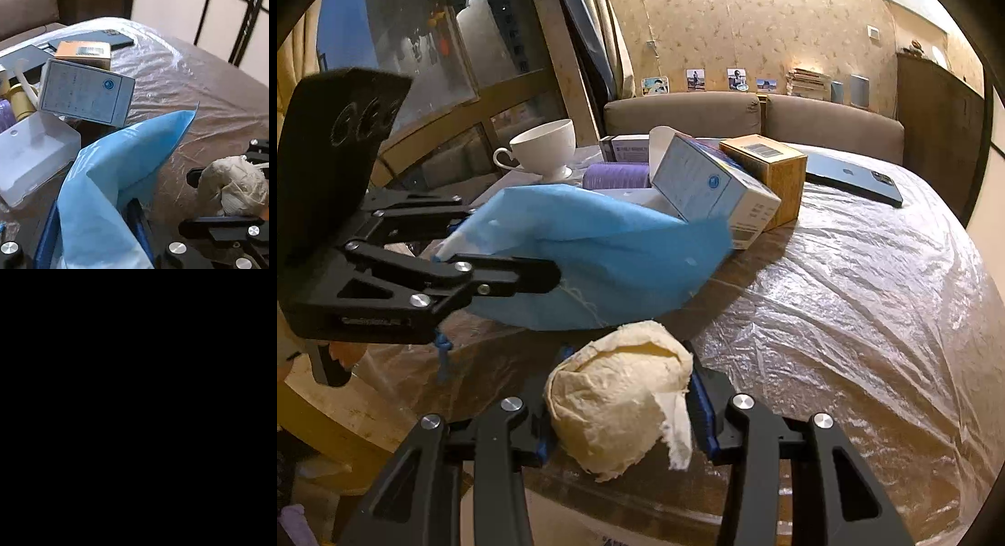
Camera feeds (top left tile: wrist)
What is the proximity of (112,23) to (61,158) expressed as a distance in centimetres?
40.3

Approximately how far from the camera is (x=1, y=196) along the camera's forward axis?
0.152 meters

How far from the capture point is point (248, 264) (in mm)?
67

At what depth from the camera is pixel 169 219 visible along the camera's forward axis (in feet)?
0.560

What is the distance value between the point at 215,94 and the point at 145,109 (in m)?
0.127

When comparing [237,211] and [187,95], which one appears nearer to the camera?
[237,211]

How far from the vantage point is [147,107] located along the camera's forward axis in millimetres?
263

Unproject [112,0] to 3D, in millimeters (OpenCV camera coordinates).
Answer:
(-150, -1308, 1915)

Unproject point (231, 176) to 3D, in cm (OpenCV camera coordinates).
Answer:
(6.2, 2.5, 13.0)

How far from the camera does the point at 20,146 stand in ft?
0.527

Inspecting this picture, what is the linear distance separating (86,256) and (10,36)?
1.773 metres

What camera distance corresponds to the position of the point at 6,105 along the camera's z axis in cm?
17.8

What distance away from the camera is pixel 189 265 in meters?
0.067

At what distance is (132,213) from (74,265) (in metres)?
0.039

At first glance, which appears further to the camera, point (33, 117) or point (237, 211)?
point (33, 117)

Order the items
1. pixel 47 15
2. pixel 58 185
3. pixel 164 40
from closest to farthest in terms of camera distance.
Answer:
1. pixel 58 185
2. pixel 164 40
3. pixel 47 15

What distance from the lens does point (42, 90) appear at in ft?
0.528

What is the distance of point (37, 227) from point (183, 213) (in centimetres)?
12.9

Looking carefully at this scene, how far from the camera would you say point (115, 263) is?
71 millimetres

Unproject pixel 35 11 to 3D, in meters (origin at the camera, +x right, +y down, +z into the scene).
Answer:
(-0.731, -1.004, 1.471)

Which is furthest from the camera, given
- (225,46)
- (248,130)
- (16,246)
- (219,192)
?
(225,46)

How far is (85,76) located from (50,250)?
128mm

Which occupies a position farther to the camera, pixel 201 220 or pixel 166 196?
pixel 166 196
